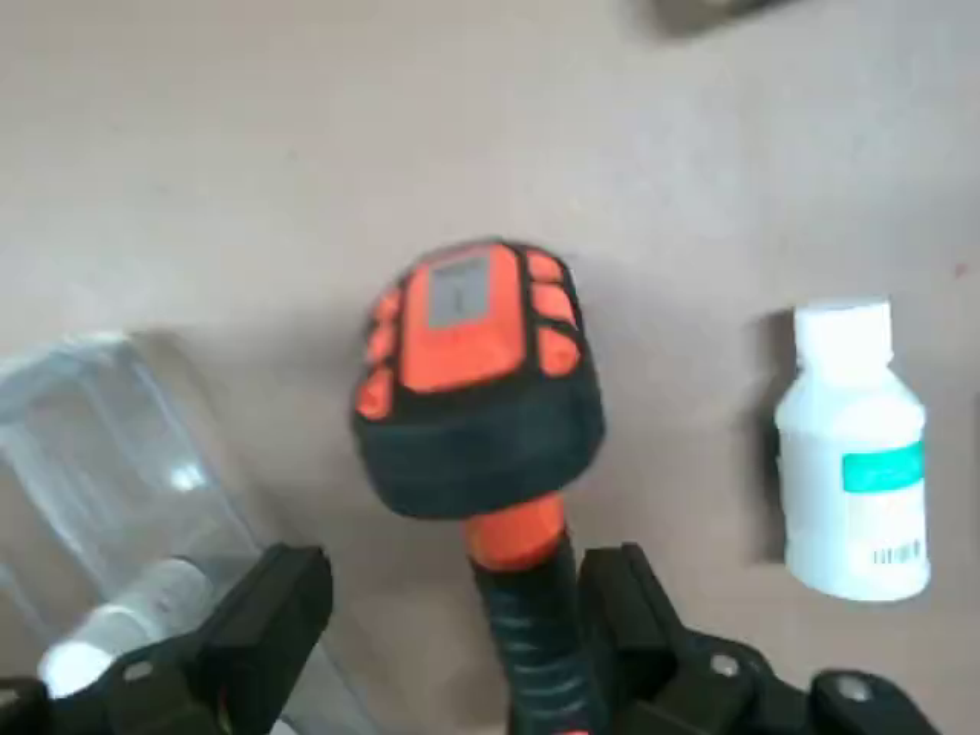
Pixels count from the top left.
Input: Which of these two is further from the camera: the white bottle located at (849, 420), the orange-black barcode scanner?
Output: white bottle
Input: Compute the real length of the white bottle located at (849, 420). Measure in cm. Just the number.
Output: 10.1
